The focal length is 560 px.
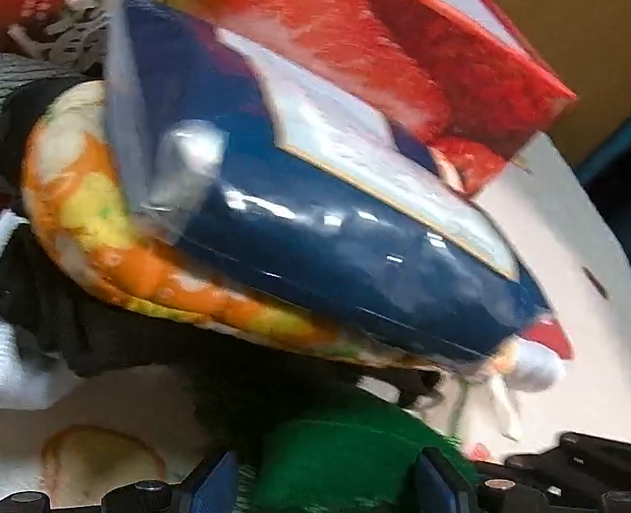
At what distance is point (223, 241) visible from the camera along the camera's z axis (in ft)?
0.343

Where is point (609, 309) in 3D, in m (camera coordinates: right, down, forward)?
(0.265, 0.043, 0.455)

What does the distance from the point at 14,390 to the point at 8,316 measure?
0.018 m

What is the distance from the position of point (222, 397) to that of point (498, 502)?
0.122m

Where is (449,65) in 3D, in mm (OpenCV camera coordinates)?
(64, -94, 258)

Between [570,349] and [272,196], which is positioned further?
[570,349]

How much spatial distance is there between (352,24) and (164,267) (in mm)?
173

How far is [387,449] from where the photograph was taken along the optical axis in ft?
0.458

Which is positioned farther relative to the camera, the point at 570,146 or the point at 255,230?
the point at 570,146

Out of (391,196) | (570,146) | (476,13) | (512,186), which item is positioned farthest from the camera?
(570,146)

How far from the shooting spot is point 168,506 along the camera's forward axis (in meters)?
0.092

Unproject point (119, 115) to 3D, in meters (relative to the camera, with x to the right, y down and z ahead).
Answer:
(-0.044, -0.033, 0.120)

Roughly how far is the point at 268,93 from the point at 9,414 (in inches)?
4.72

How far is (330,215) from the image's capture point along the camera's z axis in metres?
0.116

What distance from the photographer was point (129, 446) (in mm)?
163

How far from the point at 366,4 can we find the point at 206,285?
0.561ft

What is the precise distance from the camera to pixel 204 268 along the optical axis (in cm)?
11.0

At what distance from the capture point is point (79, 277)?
0.109 m

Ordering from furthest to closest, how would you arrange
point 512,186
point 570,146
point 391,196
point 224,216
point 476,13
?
point 570,146
point 512,186
point 476,13
point 391,196
point 224,216

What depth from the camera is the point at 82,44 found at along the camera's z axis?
0.719ft

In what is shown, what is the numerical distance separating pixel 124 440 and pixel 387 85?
0.648 feet

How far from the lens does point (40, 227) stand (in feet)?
0.373

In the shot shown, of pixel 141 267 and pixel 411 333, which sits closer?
pixel 141 267
